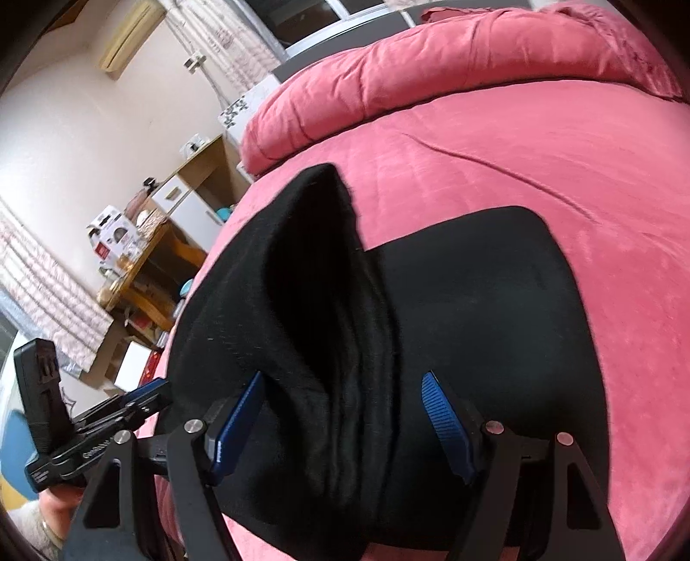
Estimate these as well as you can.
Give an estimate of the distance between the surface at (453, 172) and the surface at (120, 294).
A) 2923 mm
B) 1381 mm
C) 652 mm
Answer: B) 1381 mm
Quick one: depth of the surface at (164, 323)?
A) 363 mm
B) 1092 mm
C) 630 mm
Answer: B) 1092 mm
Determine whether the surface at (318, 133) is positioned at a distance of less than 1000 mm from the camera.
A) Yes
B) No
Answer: A) Yes
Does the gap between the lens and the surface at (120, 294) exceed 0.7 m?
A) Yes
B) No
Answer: A) Yes
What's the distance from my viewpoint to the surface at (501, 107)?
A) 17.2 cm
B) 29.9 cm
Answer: B) 29.9 cm
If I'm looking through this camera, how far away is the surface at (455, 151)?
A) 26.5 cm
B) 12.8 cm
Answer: A) 26.5 cm
